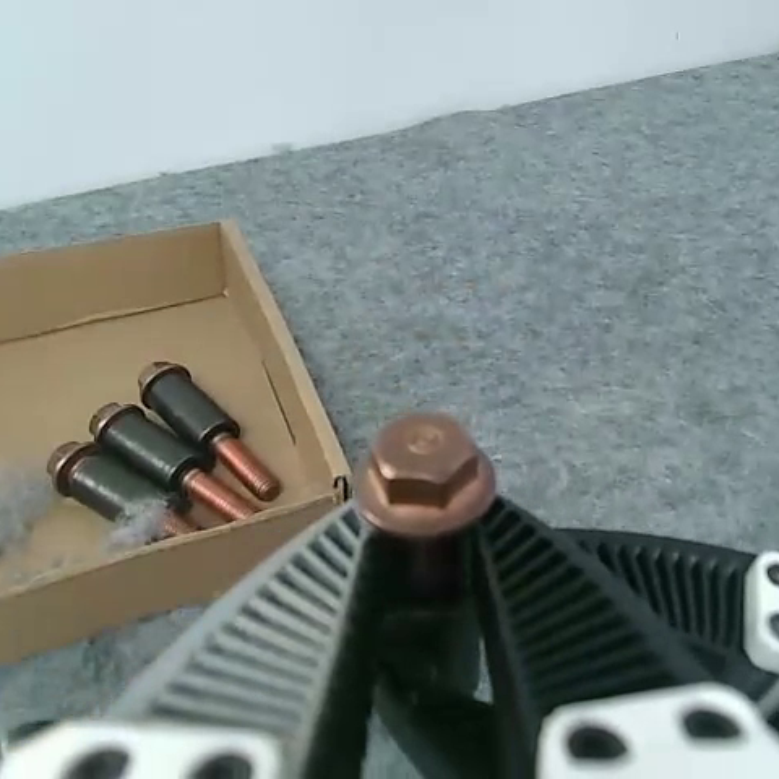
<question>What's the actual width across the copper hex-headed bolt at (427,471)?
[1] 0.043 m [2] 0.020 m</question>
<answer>2</answer>
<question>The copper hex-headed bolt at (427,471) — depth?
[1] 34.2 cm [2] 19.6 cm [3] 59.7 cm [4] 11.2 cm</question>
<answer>4</answer>
